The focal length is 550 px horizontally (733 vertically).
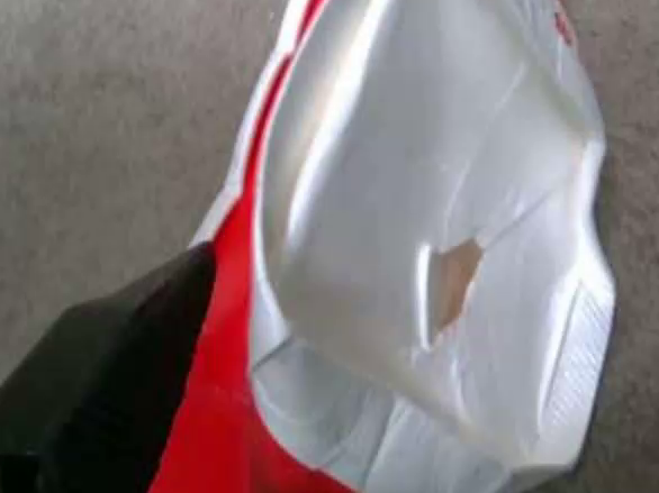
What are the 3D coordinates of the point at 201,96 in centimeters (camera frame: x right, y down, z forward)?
(-4.0, -3.6, 18.4)

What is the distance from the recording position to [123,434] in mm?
93

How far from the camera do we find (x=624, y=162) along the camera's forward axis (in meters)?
0.15

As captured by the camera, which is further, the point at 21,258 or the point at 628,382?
the point at 21,258

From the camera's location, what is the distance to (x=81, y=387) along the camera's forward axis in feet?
0.28

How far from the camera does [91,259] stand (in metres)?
0.18

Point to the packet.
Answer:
[427,277]

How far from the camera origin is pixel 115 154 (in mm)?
186

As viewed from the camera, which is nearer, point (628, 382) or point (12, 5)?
point (628, 382)

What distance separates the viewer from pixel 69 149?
0.621 ft

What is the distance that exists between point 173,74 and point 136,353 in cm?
10.8

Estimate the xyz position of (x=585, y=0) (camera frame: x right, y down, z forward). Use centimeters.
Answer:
(8.2, -6.0, 16.7)

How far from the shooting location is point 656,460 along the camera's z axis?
12.6 centimetres

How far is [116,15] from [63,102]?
0.03 metres

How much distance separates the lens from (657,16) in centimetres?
16.0

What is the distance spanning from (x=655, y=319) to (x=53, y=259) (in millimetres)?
176

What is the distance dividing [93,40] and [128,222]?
2.12 inches
